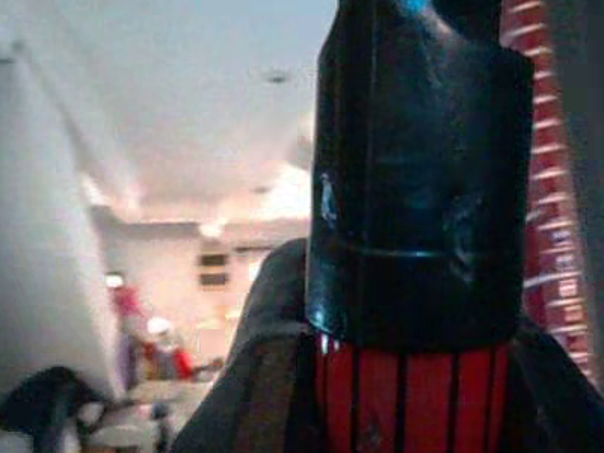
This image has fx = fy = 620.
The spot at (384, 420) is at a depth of 5.9 centimetres.
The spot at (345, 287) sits 6.0 centimetres from the camera.
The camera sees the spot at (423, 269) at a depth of 5.7 centimetres.
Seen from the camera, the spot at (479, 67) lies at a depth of 5.7 centimetres.
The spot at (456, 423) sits 5.8 centimetres from the camera.
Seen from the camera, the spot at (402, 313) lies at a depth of 5.7 centimetres.
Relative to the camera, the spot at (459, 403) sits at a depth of 5.8 centimetres.
